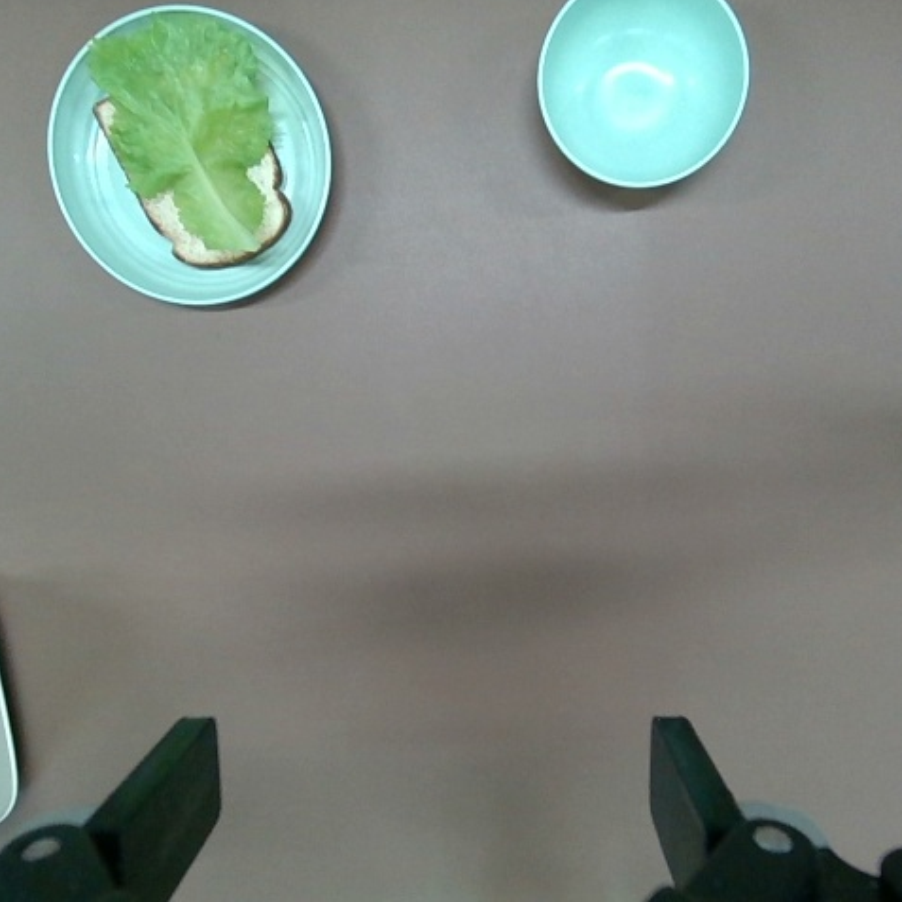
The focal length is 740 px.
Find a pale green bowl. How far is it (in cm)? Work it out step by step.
Location: (641, 80)
Edge pixels: (537, 90), (745, 90)
Span in the image = 745 - 537 = 208 px
True span ≈ 13.5 cm
Distance = focal length × true span / span in the image = 740 × 13.5 / 208 = 48.0 cm
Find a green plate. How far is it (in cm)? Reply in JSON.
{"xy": [104, 216], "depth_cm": 53.1}
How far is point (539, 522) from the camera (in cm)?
58.1
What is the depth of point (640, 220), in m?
0.537
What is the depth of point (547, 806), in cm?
62.6
